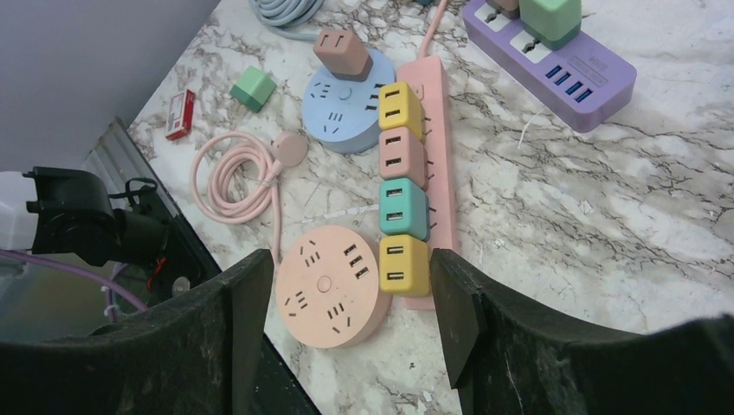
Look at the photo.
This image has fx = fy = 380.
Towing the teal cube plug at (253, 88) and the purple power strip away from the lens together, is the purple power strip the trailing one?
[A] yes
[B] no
[A] yes
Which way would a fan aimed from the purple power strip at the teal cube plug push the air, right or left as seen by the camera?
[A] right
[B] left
[B] left
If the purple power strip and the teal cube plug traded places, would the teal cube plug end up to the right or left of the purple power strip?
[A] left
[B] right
[B] right
